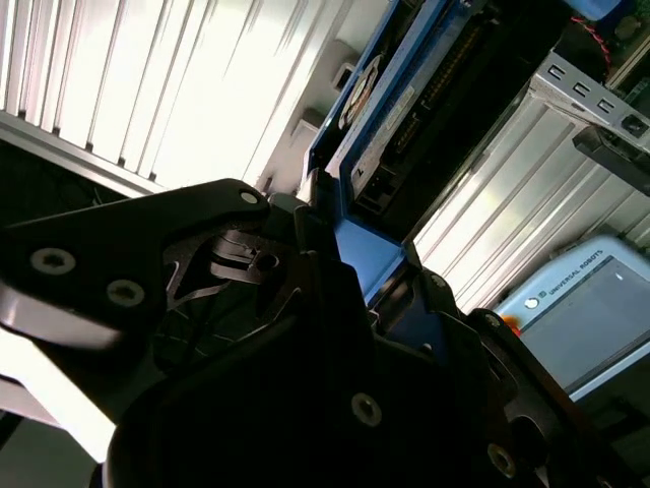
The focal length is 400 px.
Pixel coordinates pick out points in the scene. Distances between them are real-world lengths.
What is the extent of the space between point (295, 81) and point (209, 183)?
36.0 centimetres

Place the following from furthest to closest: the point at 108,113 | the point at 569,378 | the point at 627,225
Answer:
the point at 569,378 → the point at 627,225 → the point at 108,113

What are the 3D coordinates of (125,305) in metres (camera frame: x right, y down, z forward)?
(-0.033, 0.011, 0.066)

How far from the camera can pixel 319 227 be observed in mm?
116

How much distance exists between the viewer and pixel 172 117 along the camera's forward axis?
0.455 meters

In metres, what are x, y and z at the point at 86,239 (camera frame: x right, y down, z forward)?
(-0.044, 0.000, 0.074)

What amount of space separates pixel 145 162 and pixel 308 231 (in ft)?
1.439

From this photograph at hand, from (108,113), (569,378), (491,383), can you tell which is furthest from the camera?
(569,378)

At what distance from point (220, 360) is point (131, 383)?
0.015 m

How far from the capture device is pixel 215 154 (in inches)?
18.75

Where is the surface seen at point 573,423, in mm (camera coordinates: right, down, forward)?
(60, 44, 95)

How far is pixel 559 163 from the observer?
0.465 metres

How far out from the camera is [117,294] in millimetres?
68

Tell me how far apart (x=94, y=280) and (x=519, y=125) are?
0.477m

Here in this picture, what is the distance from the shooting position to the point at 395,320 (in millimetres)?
125

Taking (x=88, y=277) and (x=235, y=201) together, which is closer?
(x=88, y=277)

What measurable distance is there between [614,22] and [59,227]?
1.596 feet

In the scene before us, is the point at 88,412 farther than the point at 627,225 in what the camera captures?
No

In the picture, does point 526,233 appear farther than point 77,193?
No

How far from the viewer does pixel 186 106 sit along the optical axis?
0.449 meters

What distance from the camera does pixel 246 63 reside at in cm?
42.3

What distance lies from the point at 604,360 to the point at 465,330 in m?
0.632

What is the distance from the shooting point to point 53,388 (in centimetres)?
6.6
